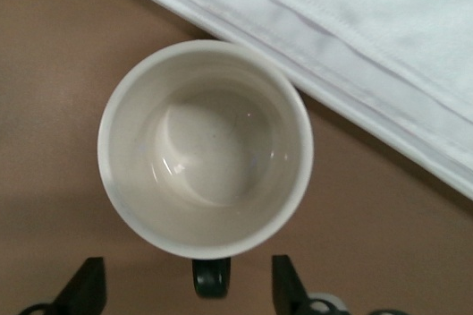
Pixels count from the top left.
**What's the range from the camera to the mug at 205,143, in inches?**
8.6 in

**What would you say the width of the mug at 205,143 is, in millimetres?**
103 mm

